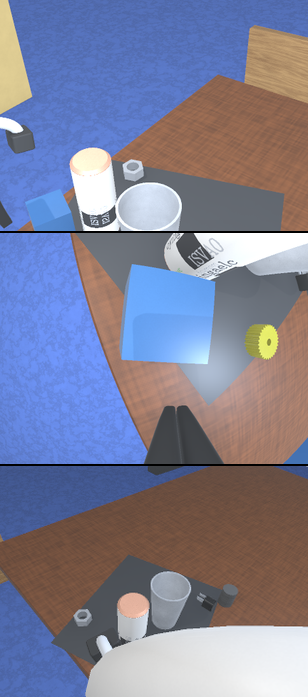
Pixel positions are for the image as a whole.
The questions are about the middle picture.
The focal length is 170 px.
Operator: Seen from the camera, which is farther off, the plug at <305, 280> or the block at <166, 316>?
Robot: Probably the plug.
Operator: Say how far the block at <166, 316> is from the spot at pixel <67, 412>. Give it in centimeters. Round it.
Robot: roughly 114 cm
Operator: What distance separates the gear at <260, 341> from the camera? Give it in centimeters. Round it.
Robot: Close to 15 cm.
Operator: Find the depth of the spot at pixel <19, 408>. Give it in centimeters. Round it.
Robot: Looks like 87 cm.
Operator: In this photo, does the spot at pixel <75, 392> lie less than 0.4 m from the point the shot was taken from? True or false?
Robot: False.
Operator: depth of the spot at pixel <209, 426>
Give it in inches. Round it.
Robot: It's roughly 7 in from the lens.
